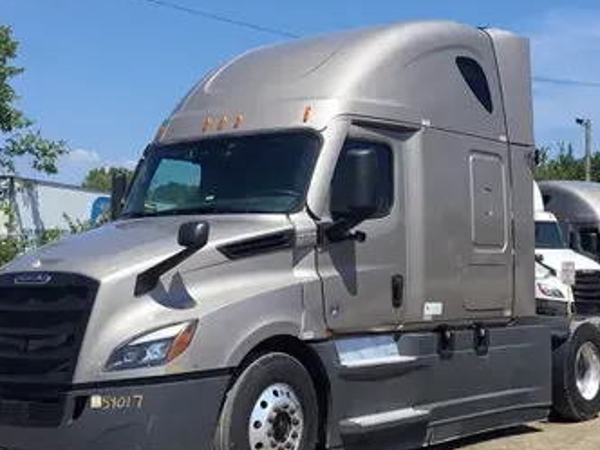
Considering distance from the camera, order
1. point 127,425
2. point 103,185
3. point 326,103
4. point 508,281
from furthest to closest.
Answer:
1. point 103,185
2. point 508,281
3. point 326,103
4. point 127,425

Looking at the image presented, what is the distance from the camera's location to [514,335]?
941cm

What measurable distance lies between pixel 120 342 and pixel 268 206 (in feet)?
5.39

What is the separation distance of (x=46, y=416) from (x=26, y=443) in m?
0.24

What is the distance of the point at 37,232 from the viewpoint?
90.8 feet

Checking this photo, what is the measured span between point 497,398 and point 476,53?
317 centimetres

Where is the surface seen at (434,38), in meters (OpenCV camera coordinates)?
(1.20, -1.65, 8.90)

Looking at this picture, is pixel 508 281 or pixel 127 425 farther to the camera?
pixel 508 281

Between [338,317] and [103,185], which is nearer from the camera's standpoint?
[338,317]

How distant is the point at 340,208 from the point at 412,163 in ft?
3.52

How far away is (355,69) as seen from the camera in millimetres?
8127

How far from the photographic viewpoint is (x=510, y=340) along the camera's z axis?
935cm

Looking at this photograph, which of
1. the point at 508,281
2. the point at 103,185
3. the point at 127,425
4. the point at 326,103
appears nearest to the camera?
the point at 127,425

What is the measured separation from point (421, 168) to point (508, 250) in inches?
61.6

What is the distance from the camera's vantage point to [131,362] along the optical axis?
6488 millimetres

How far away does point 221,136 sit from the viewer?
26.9ft

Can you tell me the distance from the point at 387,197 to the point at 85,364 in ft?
9.16

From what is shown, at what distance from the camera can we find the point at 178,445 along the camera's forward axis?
6.53m

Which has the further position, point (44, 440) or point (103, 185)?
point (103, 185)

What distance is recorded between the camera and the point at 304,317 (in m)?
7.28

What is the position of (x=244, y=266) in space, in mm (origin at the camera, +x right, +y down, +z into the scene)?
(-377, 284, 7023)

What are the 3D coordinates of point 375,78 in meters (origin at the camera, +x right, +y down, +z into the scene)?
(0.61, -1.19, 8.19)

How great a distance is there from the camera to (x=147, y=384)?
6471 mm
